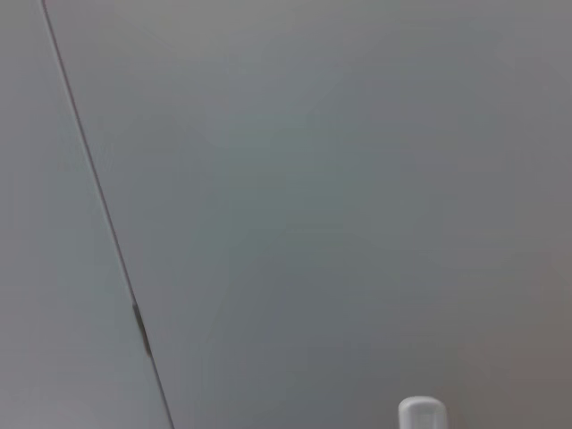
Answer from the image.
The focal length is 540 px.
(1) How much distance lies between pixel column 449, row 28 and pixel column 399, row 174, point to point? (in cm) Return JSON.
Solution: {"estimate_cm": 7.5}
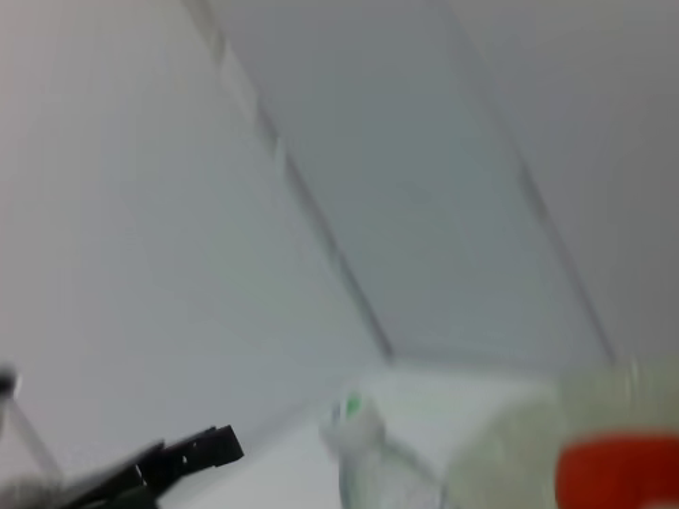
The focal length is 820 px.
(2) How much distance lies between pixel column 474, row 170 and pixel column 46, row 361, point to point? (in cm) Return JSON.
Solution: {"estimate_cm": 49.2}
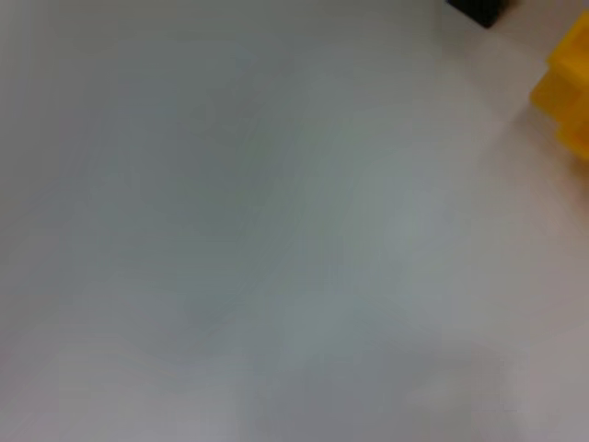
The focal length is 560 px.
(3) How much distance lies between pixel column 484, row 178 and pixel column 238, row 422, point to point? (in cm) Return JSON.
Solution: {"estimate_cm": 12.5}
